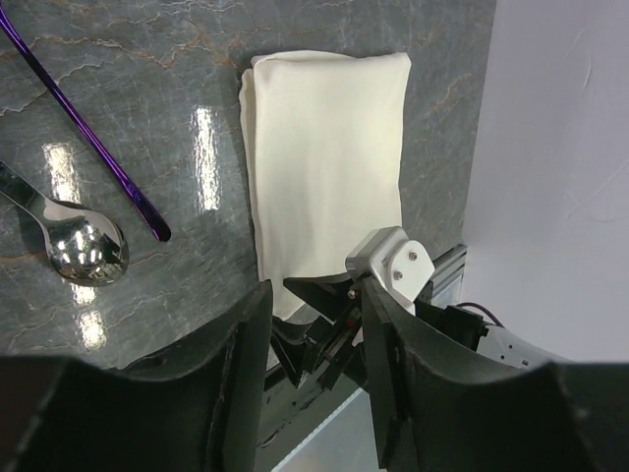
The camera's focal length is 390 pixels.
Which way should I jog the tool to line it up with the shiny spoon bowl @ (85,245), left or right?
left

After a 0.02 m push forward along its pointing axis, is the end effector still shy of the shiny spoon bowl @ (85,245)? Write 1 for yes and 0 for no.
1

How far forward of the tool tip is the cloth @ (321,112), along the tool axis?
About 0.249 m, forward only.

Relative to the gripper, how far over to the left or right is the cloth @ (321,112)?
0.004 m to the right or so.

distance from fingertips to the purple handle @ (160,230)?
approx 0.166 m

